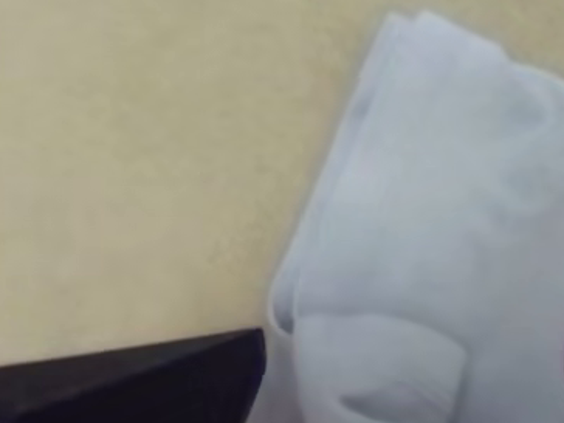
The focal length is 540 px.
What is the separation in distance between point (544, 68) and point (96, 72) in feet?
0.539

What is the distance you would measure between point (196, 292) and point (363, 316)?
4.9cm

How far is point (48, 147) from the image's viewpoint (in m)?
0.171

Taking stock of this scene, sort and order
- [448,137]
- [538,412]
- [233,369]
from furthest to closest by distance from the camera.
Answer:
1. [448,137]
2. [538,412]
3. [233,369]

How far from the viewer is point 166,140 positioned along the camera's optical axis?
0.559 feet

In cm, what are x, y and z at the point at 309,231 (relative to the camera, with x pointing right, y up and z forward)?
(0.8, -0.6, 16.0)

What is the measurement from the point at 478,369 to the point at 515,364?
0.012 m

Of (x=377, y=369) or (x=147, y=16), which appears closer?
(x=377, y=369)

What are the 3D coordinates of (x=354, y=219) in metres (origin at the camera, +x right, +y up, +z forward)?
(0.022, -0.002, 0.161)

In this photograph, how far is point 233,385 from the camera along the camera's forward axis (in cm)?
9.8

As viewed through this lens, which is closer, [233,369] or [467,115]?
[233,369]

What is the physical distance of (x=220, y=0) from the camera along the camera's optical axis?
0.188 metres

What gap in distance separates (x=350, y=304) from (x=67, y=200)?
9.6cm

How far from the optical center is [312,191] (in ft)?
0.538

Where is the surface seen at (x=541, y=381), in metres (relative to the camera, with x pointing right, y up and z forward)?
(0.077, -0.053, 0.143)

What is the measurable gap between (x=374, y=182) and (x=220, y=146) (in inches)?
1.97

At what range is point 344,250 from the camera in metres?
0.158

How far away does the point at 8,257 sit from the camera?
160mm

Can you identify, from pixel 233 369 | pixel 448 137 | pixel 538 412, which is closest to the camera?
pixel 233 369

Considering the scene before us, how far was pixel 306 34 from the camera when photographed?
18.2 centimetres

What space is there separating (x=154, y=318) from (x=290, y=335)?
41 millimetres

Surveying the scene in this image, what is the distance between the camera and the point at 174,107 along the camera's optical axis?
0.571ft

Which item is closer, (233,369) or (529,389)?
(233,369)
